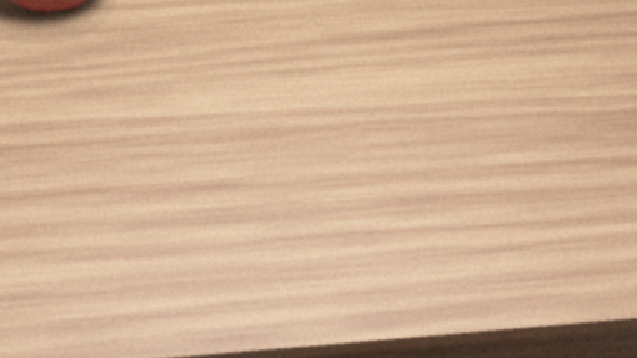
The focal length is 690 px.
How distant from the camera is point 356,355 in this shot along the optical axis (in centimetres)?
45.7

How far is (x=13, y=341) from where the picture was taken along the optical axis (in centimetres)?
19.8

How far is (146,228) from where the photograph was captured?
236 mm

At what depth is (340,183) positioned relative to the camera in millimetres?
264

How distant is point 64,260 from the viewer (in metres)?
0.222

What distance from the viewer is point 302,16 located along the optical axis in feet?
1.123
